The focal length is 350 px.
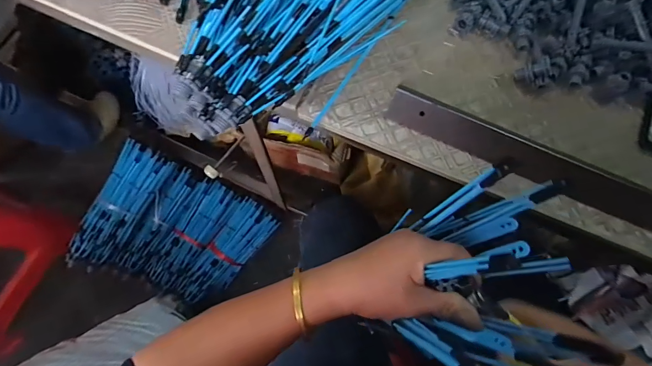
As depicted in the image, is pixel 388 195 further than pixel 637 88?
Yes

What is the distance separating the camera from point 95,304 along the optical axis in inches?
46.38

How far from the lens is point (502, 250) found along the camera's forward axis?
0.931 ft

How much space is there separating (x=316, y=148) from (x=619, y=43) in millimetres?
708

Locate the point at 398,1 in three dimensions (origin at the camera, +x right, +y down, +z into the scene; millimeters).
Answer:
(84, -209, 394)

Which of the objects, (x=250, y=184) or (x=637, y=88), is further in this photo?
(x=250, y=184)

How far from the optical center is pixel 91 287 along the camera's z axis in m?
1.159

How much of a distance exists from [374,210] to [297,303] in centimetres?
87.1

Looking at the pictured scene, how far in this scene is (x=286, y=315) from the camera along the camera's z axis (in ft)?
0.930

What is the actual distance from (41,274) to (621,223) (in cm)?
130.3

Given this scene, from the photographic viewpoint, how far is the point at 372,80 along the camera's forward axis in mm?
420

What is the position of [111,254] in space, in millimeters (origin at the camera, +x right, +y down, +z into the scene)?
(-602, 200, 1000)

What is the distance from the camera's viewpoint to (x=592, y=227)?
0.361m

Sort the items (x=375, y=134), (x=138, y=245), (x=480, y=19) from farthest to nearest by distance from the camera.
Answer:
(x=138, y=245), (x=480, y=19), (x=375, y=134)

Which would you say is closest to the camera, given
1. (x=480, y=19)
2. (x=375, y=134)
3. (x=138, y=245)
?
(x=375, y=134)

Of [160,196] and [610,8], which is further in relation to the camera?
[160,196]

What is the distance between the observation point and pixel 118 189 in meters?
0.959

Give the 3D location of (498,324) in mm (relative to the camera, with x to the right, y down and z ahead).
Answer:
(125, 103, 251)

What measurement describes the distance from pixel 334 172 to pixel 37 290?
0.907 meters

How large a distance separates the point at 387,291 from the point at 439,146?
195 mm

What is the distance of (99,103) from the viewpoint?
1067mm

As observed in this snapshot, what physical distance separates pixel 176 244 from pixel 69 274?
1.181ft

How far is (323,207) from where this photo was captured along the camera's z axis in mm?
564
